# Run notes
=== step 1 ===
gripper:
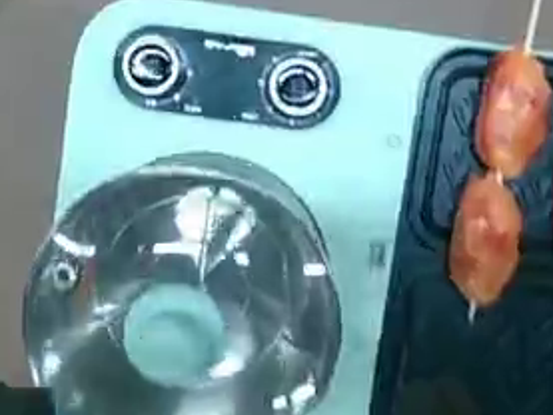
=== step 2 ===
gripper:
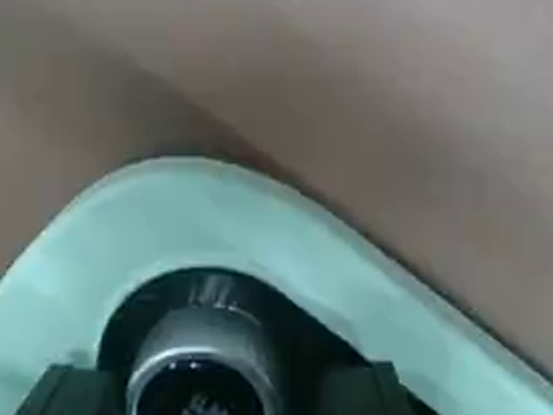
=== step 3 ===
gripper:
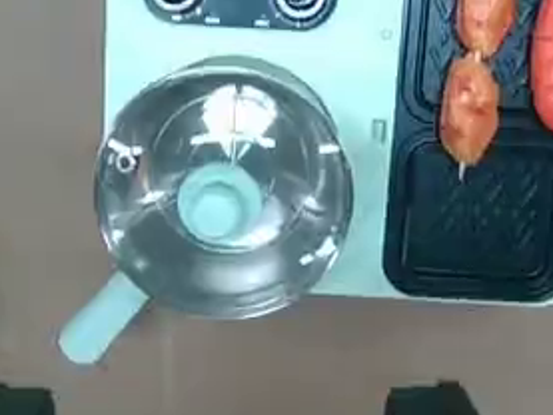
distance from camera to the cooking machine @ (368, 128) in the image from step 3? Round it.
22 inches

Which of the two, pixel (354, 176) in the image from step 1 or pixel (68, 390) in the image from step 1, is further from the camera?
Pixel (354, 176) in the image from step 1

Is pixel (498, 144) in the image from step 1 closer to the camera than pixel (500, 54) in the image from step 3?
Yep

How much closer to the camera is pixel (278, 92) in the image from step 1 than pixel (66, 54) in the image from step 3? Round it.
6 inches

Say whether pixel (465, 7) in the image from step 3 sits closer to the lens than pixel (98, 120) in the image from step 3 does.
Yep

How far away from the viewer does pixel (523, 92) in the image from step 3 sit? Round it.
21 inches

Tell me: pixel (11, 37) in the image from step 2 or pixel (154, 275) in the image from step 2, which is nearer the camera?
Pixel (154, 275) in the image from step 2

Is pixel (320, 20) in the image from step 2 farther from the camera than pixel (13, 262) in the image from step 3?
Nope

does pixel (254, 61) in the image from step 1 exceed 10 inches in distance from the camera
Yep

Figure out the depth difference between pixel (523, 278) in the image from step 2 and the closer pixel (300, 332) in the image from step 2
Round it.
2 inches

